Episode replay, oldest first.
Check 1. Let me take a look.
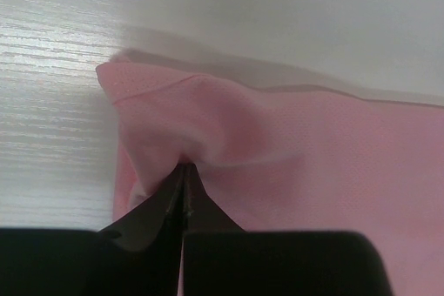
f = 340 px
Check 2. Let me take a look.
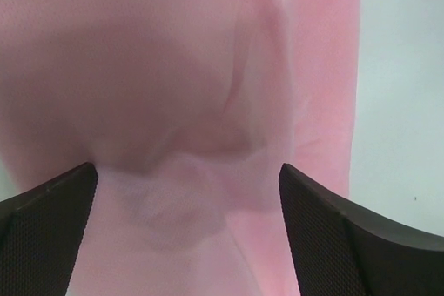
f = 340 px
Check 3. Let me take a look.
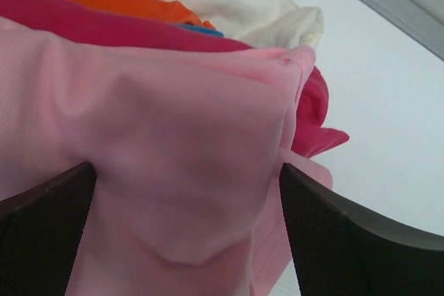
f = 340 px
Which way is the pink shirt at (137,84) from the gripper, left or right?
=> Left
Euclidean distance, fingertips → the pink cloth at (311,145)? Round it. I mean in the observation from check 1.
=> 6 cm
